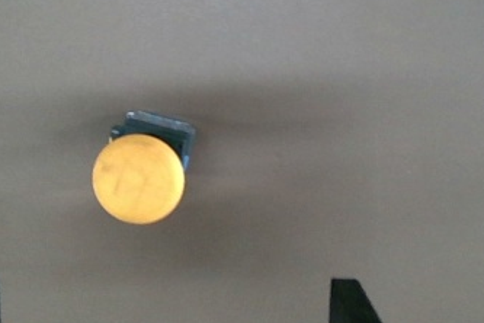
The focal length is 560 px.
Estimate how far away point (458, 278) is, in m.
0.320
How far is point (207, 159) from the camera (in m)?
0.315
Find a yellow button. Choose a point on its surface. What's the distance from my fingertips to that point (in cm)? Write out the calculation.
Where the fingertips would meet: pixel (170, 293), depth ≈ 16.4 cm
Yellow button: pixel (137, 169), depth ≈ 23.8 cm
Ahead = object depth - fingertip depth = 23.8 - 16.4 = 7.4 cm
Right of the fingertips ≈ -1.9 cm
Down from the fingertips ≈ -2.5 cm
Total distance = sqrt(ahead^2 + right^2 + down^2) = sqrt(7.4^2 + (-1.9)^2 + (-2.5)^2) = 8.0 cm
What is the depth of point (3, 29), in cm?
30.8
